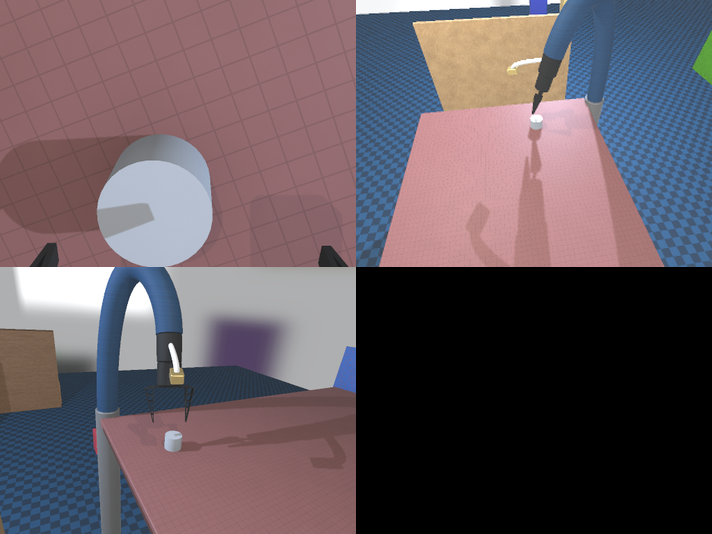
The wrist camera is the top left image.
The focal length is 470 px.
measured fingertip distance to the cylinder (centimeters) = 4.9
